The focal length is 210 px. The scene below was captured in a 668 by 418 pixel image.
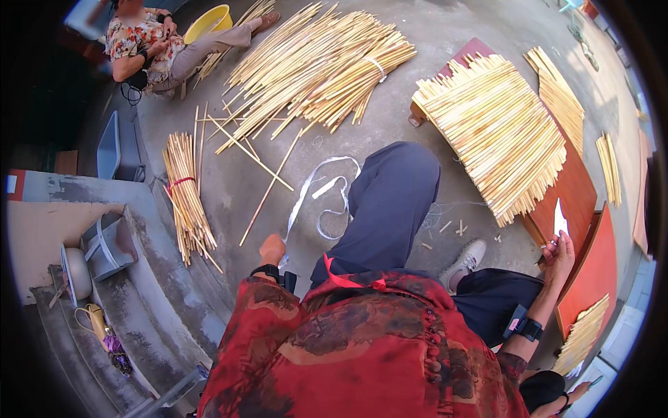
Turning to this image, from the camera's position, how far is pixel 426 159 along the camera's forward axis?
318 millimetres

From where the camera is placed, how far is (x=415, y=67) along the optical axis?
2.332 ft

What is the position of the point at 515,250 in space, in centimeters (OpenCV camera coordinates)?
(73.3, 17.5, 62.1)

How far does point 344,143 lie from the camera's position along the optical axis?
0.762 metres

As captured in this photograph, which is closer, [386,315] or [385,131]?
[386,315]

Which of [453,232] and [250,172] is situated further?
[250,172]

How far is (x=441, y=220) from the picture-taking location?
0.694 meters

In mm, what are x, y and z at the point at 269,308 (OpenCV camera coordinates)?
(-89, 139, 264)

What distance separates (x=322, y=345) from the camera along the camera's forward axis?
0.616 feet

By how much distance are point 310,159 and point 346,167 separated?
136mm

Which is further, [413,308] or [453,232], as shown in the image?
[453,232]

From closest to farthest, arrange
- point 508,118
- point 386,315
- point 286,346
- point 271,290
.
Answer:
point 286,346 → point 386,315 → point 271,290 → point 508,118

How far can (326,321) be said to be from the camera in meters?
0.217

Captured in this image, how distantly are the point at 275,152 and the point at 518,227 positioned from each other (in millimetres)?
1037

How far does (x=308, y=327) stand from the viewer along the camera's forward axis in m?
0.211

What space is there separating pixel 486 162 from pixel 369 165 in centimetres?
36.2

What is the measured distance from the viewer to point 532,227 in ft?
1.507

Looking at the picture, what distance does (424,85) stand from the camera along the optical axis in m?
0.507

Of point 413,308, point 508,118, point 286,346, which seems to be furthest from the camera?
point 508,118

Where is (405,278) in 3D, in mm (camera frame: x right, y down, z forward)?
(124, 125, 345)

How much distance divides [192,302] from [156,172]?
73.5 centimetres

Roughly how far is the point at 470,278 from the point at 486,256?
9.80 inches

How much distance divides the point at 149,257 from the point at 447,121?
119.7 cm
